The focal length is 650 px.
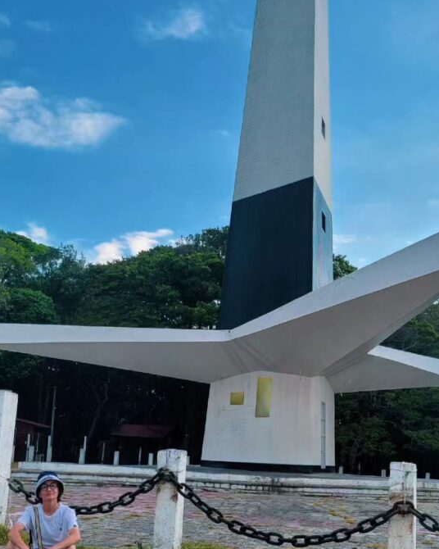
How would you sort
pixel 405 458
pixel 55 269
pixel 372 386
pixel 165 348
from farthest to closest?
1. pixel 55 269
2. pixel 405 458
3. pixel 372 386
4. pixel 165 348

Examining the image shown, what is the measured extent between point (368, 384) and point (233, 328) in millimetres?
5433

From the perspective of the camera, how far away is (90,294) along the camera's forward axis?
28628 millimetres

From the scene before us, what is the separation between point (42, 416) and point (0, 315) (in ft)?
17.4

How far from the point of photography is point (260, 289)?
14658 millimetres

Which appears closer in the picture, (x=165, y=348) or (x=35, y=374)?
(x=165, y=348)

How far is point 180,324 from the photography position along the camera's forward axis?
82.1 feet

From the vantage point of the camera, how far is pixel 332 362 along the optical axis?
45.2 feet

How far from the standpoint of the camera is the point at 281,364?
14.2m

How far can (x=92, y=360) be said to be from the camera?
1515cm

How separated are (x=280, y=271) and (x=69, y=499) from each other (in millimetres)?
7003

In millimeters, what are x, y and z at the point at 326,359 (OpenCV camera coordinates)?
(2220, 1767, 13536)

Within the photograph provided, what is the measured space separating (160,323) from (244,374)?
10.3m

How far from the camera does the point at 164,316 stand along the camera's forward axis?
2529 centimetres

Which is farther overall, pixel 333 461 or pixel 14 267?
pixel 14 267

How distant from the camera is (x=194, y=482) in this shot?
12.1m

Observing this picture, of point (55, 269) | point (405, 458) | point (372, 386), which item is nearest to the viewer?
point (372, 386)

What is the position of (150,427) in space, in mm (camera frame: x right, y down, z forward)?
(-2876, 6358, 26976)

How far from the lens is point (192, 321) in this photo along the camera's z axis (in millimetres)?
24480

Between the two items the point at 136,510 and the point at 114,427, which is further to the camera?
the point at 114,427

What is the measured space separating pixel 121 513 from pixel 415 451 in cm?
1962

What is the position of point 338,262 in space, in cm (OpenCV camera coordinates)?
(475, -46, 2603)

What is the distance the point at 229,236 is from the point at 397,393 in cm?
1147
